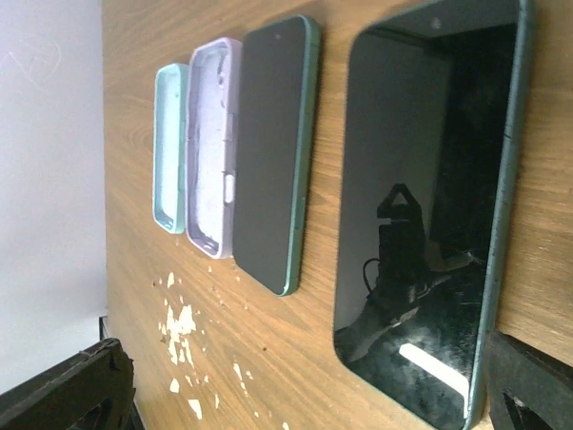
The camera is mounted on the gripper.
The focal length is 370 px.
fingertip-to-lilac case at pixel (216, 61) lateral offset (cm; positive means right) = -6.6
fingertip line-up move for the dark teal phone at pixel (280, 51) (cm; count right and down as positive) = -1.4, -7.0
the light blue case at pixel (169, 85) target offset from fingertips (cm; positive means right and down and forward) = -13.3, -3.9, +31.2
fingertip plane to the lilac case at pixel (216, 61) (cm) = 22.6
